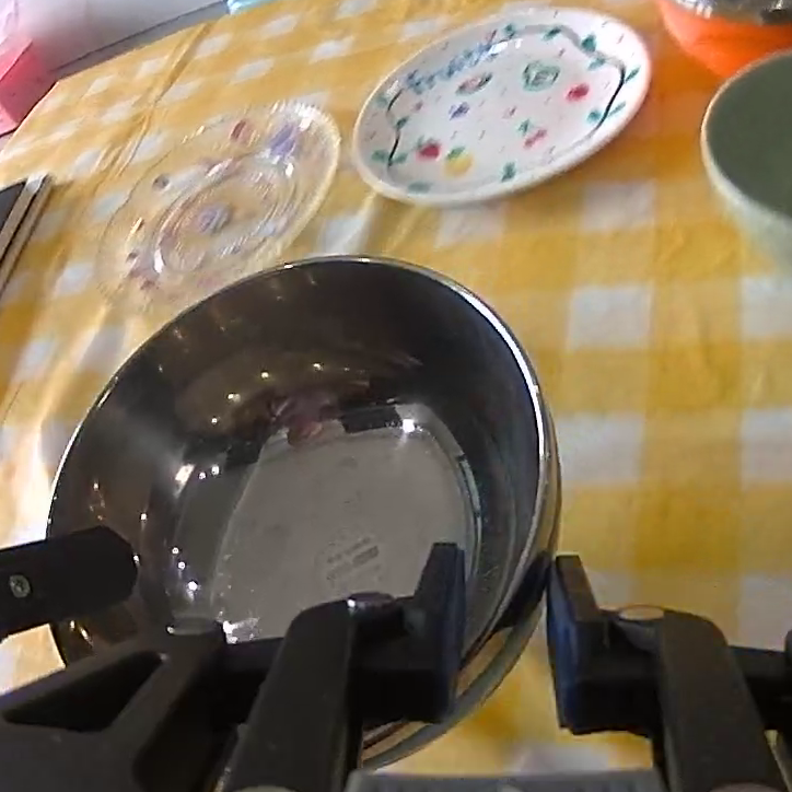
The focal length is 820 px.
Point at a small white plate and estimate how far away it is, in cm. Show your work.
Location: (517, 96)
Edge pixels: (354, 163), (646, 48)
Size in the image = sqrt((646 - 354)^2 + (163 - 48)^2) = 314 px
True size: about 14.7 cm
Distance from the camera = focal length * true size / size in the image = 820 * 14.7 / 314 = 38.4 cm
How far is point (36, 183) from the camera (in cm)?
49.0
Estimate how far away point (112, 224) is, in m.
0.441
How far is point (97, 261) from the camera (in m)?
0.424
